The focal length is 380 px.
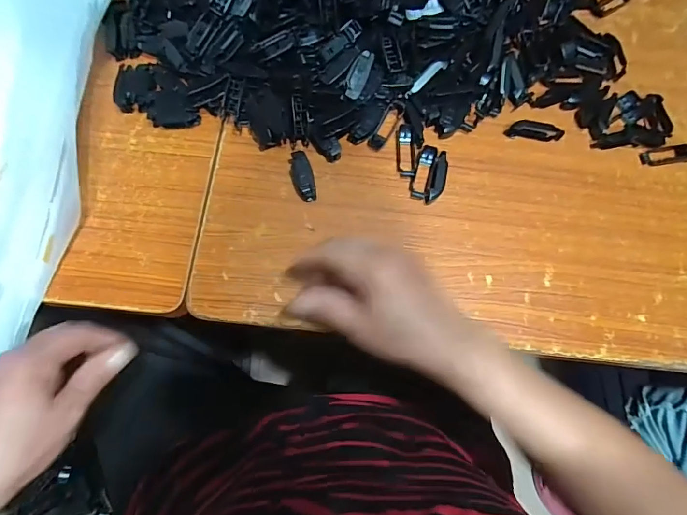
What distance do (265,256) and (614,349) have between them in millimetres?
332

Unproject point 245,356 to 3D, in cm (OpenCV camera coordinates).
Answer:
(-23.1, 23.2, 90.2)

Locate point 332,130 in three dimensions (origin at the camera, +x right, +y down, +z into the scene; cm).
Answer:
(-1.1, -12.4, 37.7)

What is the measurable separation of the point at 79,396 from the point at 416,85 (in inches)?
15.84

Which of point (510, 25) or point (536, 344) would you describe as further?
point (510, 25)

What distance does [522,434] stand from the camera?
264 millimetres

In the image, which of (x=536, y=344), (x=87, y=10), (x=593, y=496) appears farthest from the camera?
(x=87, y=10)

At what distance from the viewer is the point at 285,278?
35.9 centimetres

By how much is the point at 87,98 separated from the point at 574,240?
519 millimetres

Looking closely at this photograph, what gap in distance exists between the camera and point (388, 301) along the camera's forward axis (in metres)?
0.268

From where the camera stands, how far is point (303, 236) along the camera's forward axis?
1.215 feet

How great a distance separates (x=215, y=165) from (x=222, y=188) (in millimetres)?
27

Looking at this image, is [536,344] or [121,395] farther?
[121,395]

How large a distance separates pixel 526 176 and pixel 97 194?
1.412 feet

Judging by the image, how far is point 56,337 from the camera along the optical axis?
0.284 metres

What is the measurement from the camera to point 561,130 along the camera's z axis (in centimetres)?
39.7

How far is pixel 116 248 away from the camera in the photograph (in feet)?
1.185

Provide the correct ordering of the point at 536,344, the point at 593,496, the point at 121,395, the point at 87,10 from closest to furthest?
the point at 593,496 → the point at 536,344 → the point at 87,10 → the point at 121,395

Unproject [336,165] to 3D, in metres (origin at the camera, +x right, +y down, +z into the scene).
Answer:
(-0.007, -0.095, 0.395)

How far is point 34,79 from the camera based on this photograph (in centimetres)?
35.1

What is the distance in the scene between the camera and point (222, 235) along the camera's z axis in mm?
367

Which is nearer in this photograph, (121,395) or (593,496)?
(593,496)

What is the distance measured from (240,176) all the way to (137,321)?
8.82 inches
